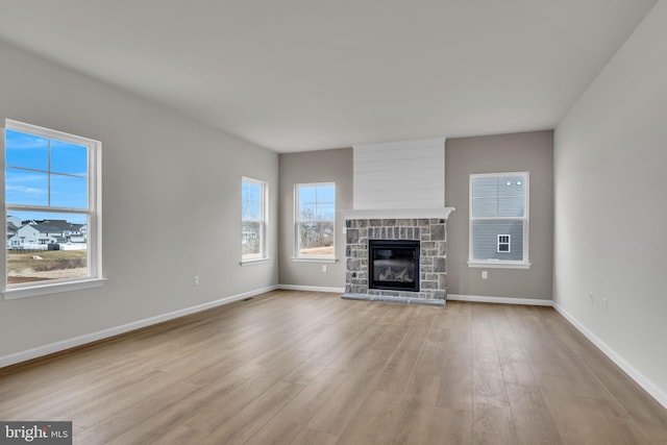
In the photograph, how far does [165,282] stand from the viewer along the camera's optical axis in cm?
475

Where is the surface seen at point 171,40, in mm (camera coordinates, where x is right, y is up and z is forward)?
(-1335, 1502, 3061)

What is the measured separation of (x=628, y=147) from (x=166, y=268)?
16.5 ft

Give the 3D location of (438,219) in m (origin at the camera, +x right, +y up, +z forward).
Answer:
(1.77, 0.05, 6.27)

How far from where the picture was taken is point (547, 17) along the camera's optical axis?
8.98 feet

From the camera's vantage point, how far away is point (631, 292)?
3.04m

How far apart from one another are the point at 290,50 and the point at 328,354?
2.79 metres

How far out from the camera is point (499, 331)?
171 inches

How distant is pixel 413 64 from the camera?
3494 millimetres

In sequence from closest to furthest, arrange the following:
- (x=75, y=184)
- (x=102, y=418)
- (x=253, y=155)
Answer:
(x=102, y=418)
(x=75, y=184)
(x=253, y=155)

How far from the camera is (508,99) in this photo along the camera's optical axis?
4430 mm

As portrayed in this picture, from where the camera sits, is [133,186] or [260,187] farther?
[260,187]

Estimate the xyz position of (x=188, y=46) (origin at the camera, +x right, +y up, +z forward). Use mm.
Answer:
(-1239, 1501, 3166)

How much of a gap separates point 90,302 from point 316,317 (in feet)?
8.57

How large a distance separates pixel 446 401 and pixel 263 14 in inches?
120

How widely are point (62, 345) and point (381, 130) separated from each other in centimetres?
482

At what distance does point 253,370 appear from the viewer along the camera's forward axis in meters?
3.12

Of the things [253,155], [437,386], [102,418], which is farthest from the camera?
[253,155]

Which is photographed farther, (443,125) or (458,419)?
(443,125)

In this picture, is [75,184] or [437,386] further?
[75,184]

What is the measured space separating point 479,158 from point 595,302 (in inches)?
117

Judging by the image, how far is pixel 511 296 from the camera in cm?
598

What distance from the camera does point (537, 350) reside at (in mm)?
3678
